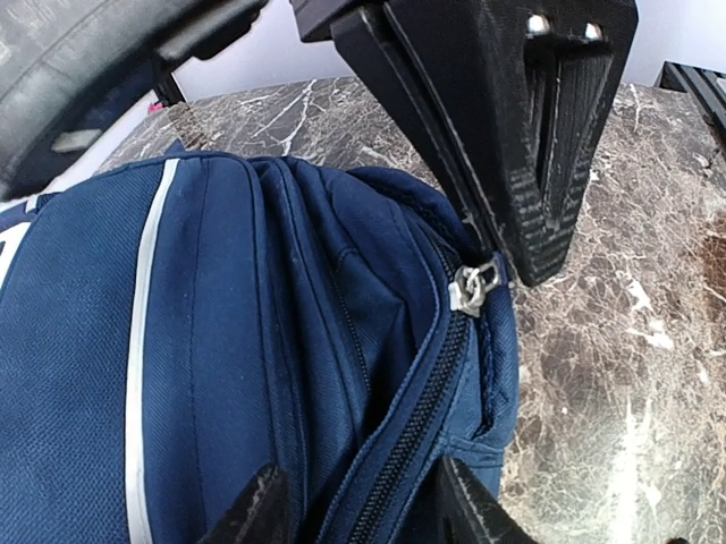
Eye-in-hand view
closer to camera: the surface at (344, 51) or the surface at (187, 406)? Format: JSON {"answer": "surface at (344, 51)"}
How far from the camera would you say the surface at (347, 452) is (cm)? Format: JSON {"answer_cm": 10.5}
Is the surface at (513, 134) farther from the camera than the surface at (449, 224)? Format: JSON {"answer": false}
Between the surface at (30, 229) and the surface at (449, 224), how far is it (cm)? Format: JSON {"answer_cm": 22.1}
